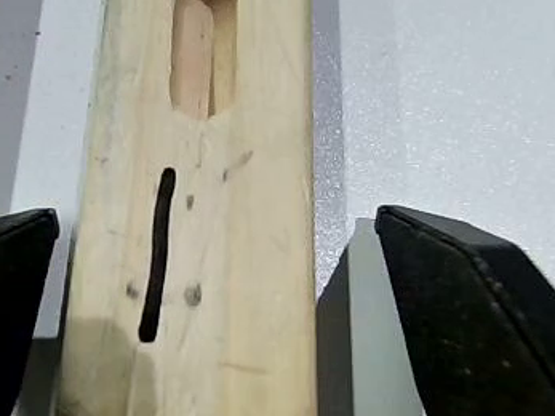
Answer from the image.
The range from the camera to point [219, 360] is 7.7 cm.
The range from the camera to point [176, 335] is 7.7 cm.
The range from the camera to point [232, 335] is 7.8 cm.
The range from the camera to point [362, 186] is 11.3 cm.
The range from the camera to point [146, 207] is 8.0 cm.
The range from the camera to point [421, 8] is 12.6 cm.
